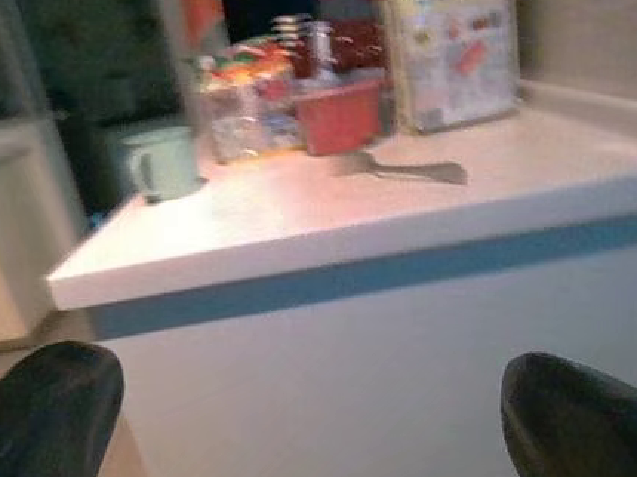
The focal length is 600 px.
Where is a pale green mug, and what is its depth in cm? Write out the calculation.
Position in the image: (162, 154)
Edge pixels: (131, 171), (194, 157)
Apparent size = √((194 − 131)² + (171 − 157)²) = 65 px
Actual size ≈ 8.3 cm
Depth = focal length × actual size ÷ apparent size = 600 × 8.3 ÷ 65 = 76.6 cm
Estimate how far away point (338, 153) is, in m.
0.796
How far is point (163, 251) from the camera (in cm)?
55.8
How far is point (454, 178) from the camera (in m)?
0.554
